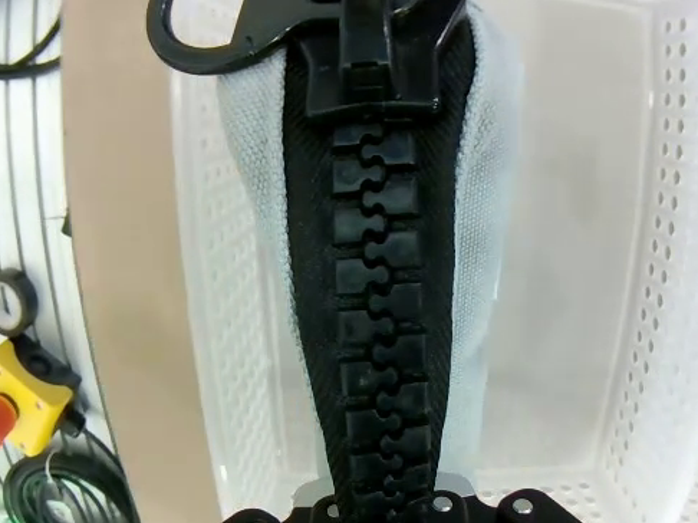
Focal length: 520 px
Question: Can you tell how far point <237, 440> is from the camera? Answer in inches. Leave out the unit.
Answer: 8.2

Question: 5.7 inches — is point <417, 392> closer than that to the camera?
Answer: Yes

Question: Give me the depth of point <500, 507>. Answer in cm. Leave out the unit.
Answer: 9.8

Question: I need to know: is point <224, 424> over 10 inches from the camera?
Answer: No

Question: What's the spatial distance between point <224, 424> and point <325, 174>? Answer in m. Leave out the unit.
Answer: 0.147

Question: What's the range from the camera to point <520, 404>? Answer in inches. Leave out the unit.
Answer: 10.3

